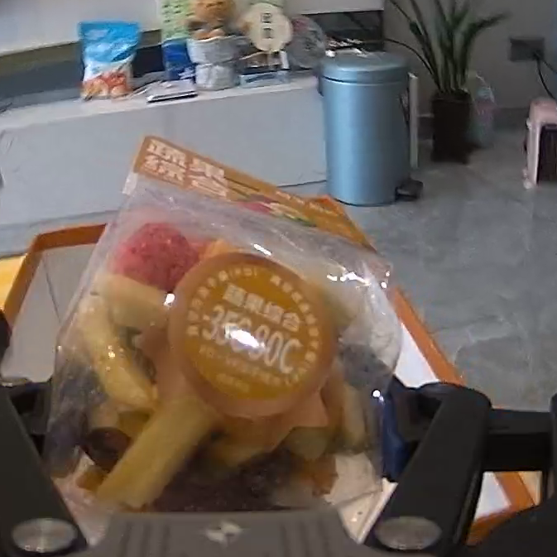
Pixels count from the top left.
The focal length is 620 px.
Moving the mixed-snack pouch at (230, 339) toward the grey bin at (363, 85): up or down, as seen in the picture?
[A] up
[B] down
A

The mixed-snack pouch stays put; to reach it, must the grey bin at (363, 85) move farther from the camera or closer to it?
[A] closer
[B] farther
A

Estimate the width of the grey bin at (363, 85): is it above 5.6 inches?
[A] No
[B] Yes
B

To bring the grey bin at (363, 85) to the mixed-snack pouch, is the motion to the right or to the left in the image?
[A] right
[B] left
B

